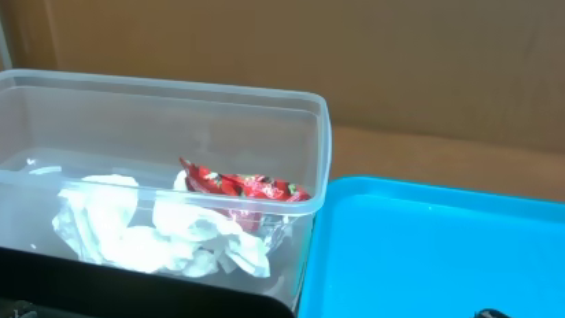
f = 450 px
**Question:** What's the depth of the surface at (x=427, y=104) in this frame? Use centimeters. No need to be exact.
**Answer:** 60

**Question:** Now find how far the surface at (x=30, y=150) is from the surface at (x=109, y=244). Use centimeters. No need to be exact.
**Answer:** 22

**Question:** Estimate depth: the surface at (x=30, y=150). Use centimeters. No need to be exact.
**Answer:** 46

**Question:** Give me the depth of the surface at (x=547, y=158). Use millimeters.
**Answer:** 578

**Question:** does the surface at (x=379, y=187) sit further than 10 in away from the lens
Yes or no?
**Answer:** yes

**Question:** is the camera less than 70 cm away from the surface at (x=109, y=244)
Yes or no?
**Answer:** yes

